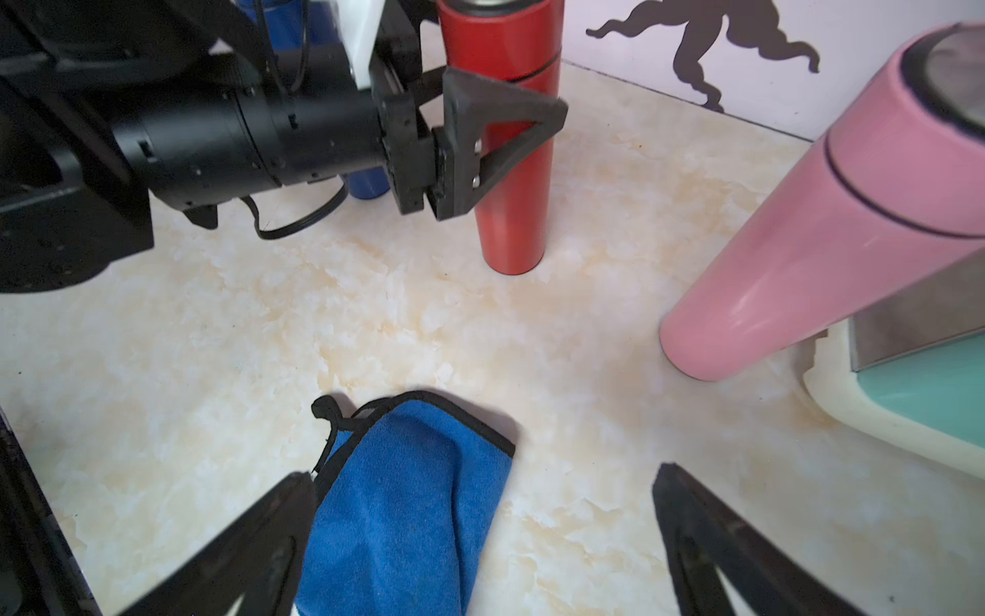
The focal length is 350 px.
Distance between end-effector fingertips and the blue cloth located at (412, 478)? 199mm away.
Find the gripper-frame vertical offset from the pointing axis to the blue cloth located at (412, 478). Move the gripper 150mm down.
